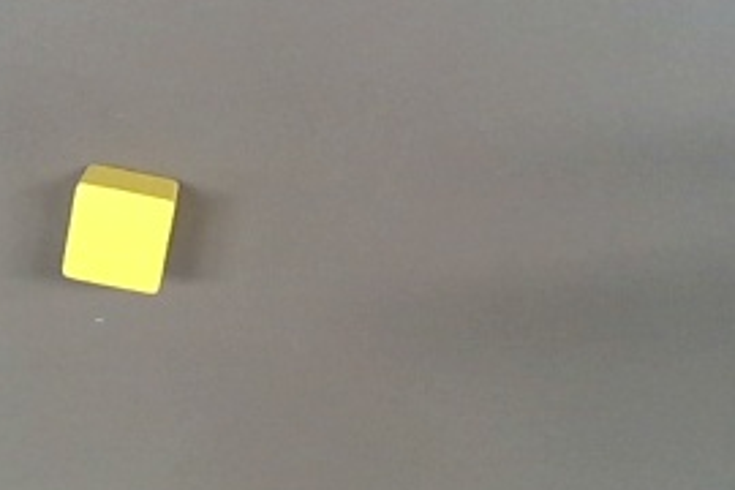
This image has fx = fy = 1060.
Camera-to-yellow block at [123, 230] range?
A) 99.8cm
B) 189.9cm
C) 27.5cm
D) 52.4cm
D
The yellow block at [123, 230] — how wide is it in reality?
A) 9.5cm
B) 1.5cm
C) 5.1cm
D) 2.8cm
C
